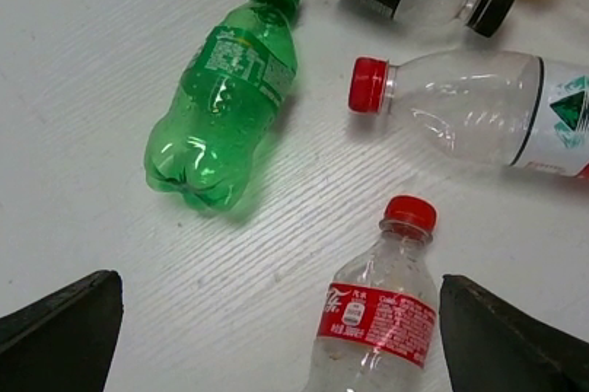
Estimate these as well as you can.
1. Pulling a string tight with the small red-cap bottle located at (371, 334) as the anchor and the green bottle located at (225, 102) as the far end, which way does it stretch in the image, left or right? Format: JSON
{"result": "left"}
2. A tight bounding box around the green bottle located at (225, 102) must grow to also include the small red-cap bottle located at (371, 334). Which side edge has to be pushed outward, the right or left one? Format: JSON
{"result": "right"}
